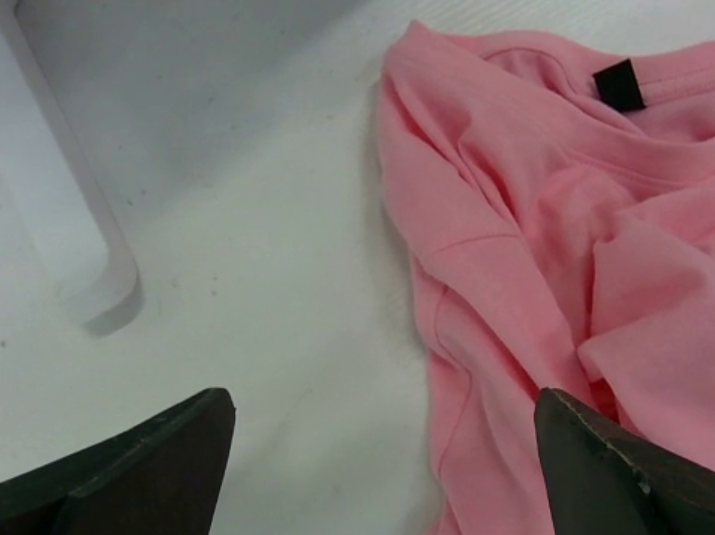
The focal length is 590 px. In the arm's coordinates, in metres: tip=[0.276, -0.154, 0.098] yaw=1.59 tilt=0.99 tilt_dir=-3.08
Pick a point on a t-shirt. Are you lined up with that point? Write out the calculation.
T-shirt: pixel (666, 261)
Going straight down, the gripper lands at: (408, 401)
Error right in the picture ≈ 0.088 m
Error up in the picture ≈ 0.044 m
Picture right, in the arm's axes = (cos(yaw), sin(yaw)) = (cos(1.59), sin(1.59)) = (-0.019, 1.000)
Picture up, in the arm's axes = (-sin(yaw), cos(yaw)) = (-1.000, -0.019)
Move = error right × picture right + error up × picture up = 0.088 × (-0.019, 1.000) + 0.044 × (-1.000, -0.019) = (-0.046, 0.087) m
Target = tip + move = (0.276, -0.154) + (-0.046, 0.087) = (0.230, -0.067) m
Distance to move = √((-0.046)² + 0.087²) = 0.098 m
Lined up (within 0.02 m)? 0.098 ≥ 0.02, so no
